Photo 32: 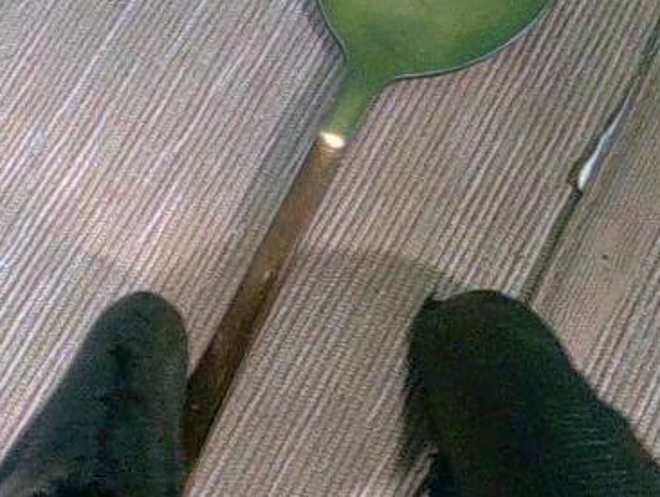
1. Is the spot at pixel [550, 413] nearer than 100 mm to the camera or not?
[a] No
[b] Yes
[b]
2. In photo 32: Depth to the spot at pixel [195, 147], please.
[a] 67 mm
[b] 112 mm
[b]
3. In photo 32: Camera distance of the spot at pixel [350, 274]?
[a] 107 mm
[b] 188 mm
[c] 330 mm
[a]
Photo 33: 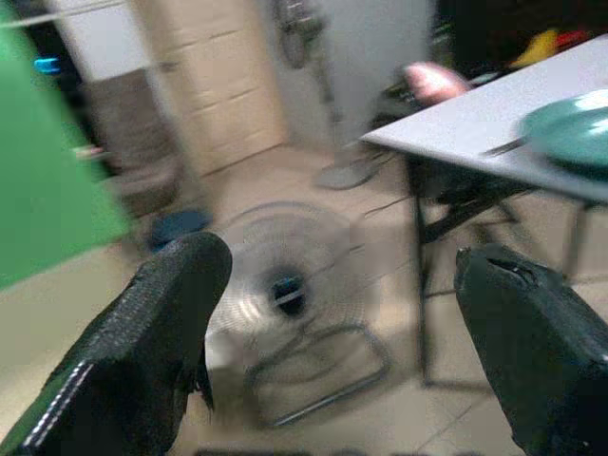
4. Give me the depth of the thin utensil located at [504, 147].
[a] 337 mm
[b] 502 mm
[b]
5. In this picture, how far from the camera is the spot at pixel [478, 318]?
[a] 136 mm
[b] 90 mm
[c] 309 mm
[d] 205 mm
[b]
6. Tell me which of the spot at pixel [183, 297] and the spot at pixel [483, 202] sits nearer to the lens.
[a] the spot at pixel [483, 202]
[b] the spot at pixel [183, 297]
[b]
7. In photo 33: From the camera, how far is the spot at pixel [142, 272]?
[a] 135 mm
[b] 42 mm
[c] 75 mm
[c]
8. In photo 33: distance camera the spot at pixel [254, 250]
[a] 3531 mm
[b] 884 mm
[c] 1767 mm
[b]
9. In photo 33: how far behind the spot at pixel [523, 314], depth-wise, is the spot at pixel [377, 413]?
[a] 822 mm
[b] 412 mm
[a]
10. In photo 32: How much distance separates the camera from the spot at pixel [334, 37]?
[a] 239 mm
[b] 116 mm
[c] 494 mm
[b]
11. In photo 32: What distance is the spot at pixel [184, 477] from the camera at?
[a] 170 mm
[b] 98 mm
[b]
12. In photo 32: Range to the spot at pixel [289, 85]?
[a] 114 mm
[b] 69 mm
[a]
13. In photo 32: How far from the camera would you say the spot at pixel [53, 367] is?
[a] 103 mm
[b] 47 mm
[a]
